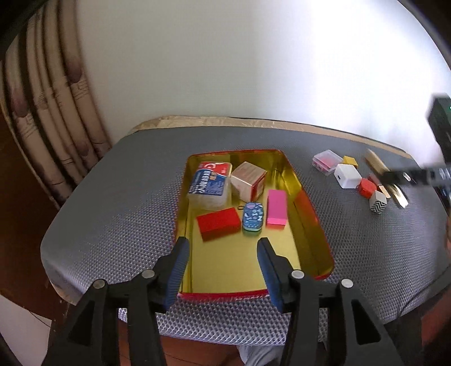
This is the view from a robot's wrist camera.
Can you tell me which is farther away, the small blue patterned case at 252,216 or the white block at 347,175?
The white block.

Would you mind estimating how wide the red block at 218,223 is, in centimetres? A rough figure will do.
3 cm.

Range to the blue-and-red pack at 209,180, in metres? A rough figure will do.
0.26 m.

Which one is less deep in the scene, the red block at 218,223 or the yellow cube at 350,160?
The red block.

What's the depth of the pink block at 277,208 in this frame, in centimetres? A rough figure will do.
25 cm.

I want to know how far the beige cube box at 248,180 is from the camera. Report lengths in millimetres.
247 mm.

